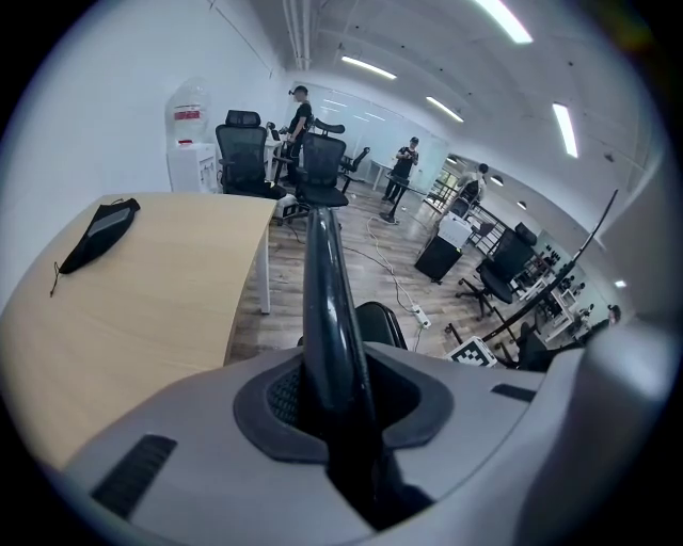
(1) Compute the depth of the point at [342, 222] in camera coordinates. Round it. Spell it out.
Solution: ninety-one inches
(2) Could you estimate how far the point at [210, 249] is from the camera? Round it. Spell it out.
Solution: thirteen inches
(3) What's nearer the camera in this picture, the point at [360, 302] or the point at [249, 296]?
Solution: the point at [249, 296]
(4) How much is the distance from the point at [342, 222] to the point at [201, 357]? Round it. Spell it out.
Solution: ninety-one inches
